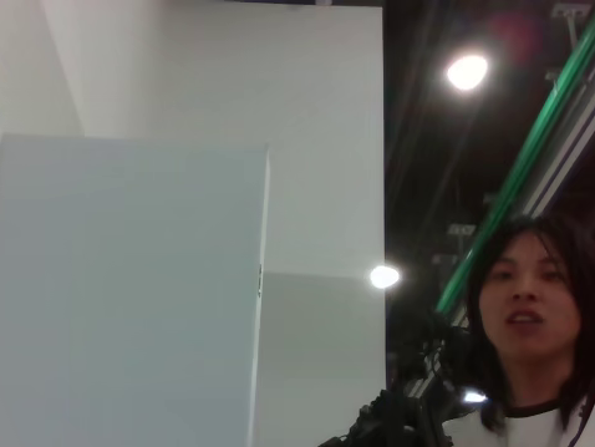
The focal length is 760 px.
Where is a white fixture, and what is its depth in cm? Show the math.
Pixel: (468, 71)
Opposite edges: (456, 59), (479, 82)
Size in the image = √((479 - 456)² + (82 - 59)²) = 33 px
Physical size ≈ 14.2 cm
Distance = focal length × physical size / size in the image = 760 × 14.2 / 33 = 327.0 cm
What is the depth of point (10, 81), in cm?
116.3
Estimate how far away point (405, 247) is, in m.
5.038
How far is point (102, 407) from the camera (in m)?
0.897
